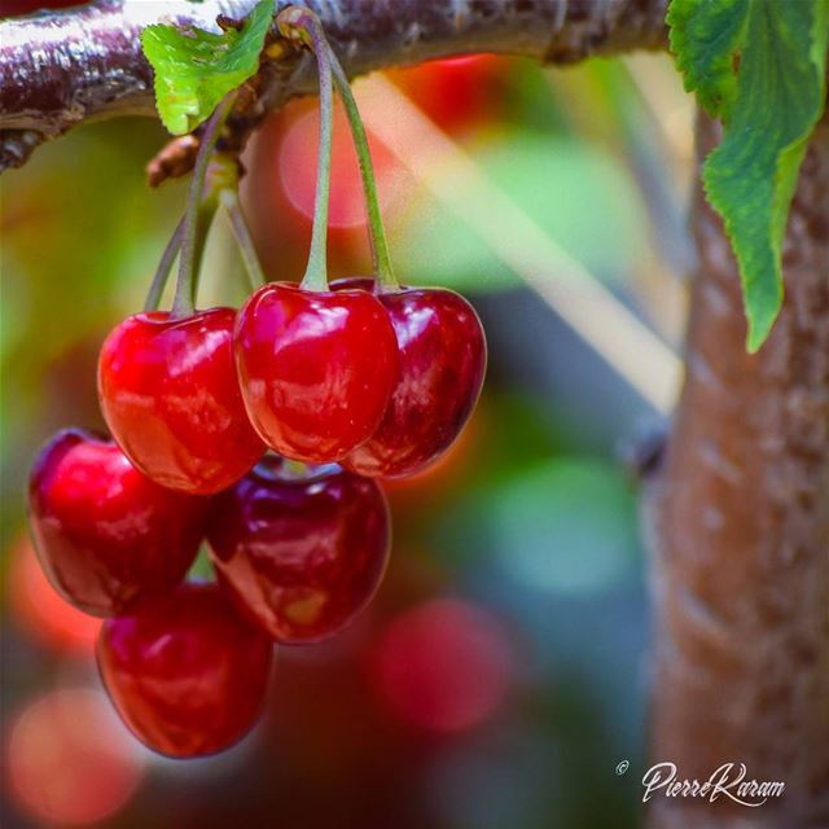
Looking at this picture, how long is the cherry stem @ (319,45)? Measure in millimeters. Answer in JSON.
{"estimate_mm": 33}
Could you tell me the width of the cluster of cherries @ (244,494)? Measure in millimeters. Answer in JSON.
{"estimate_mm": 67}
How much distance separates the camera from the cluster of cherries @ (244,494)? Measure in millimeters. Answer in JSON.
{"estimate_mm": 263}
